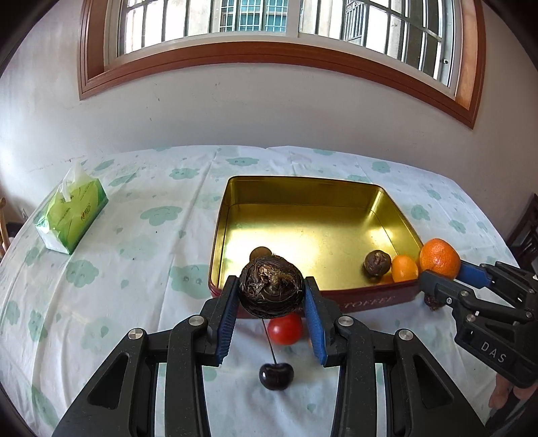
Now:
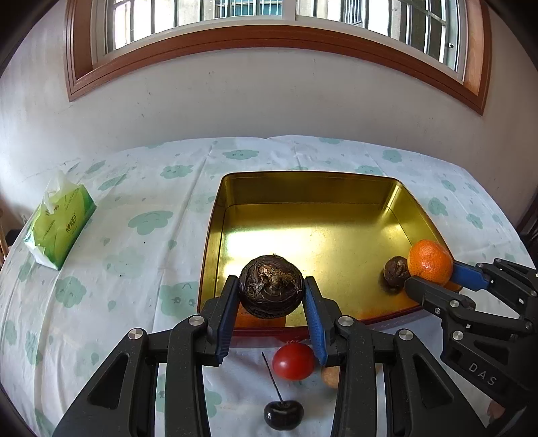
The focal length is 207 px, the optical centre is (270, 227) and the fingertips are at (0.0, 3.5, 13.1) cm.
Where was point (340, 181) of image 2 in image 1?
[330, 187]
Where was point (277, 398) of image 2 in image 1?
[271, 361]
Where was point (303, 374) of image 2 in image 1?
[293, 339]
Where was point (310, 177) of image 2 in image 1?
[304, 183]
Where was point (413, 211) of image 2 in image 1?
[393, 215]
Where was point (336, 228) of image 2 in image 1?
[325, 226]
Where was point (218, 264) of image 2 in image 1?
[222, 252]
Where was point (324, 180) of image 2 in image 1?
[317, 185]
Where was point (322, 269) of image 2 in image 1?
[311, 261]
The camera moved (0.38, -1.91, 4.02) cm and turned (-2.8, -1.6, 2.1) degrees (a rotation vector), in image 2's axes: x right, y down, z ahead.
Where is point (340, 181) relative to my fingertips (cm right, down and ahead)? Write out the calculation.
In image 1: (330, 187)
Lens distortion: small
Without the rotation = (330, 187) rotated by (2.8, 1.6, -2.1) degrees = (335, 174)
Disparity in y = 174 − 181 = -7 px, too small to triangulate
Depth by eye ≈ 24.5 cm
Right of the camera ≈ 8.8 cm
Down from the camera ≈ -5.7 cm
From the fingertips = (right, down, depth) − fingertips = (8.8, -5.7, 24.5) − (0.0, 3.5, 13.1) = (8.8, -9.2, 11.4) cm
Would the fingertips close on that exact spot? no
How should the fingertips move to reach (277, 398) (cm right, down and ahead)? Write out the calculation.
In image 1: (271, 361)
Lens distortion: too large to triangulate
Depth by eye ≈ 11.7 cm
Right of the camera ≈ 0.5 cm
Down from the camera ≈ 13.0 cm
From the fingertips = (right, down, depth) − fingertips = (0.5, 13.0, 11.7) − (0.0, 3.5, 13.1) = (0.5, 9.5, -1.4) cm
Would the fingertips close on that exact spot? no
